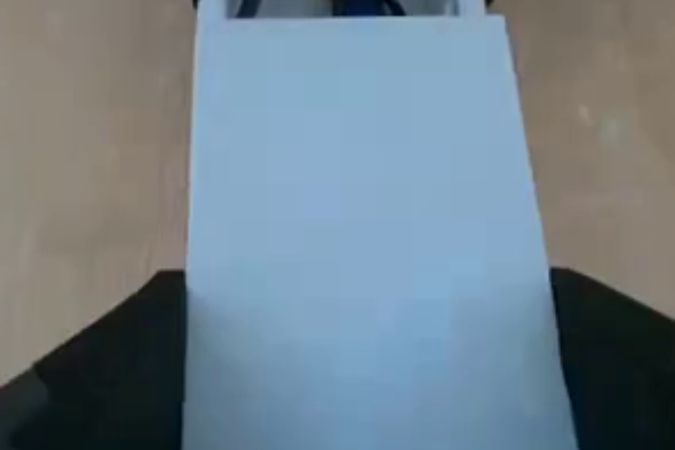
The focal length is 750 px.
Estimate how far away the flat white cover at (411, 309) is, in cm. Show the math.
Actual size ~ 4.6 cm
Edges: (189, 309), (552, 309)
Size in the image = 552 - 189 = 363 px
Depth = focal length * actual size / size in the image = 750 * 4.6 / 363 = 9.5 cm
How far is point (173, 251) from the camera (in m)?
0.149
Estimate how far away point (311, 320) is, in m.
0.093
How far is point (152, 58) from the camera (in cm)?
16.8
